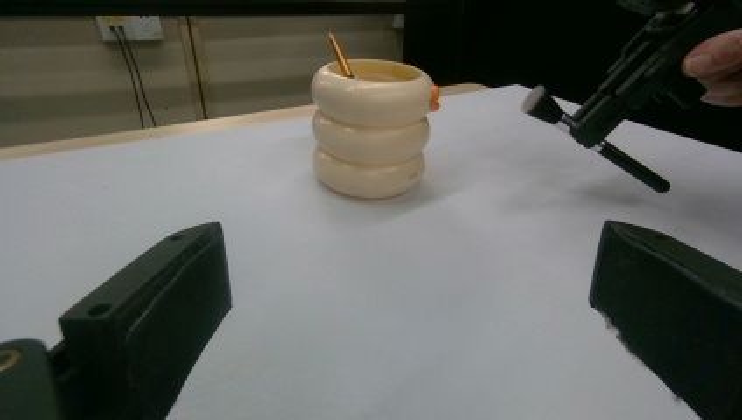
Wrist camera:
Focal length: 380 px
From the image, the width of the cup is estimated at 9.7 centimetres.
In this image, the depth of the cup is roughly 27.9 centimetres.
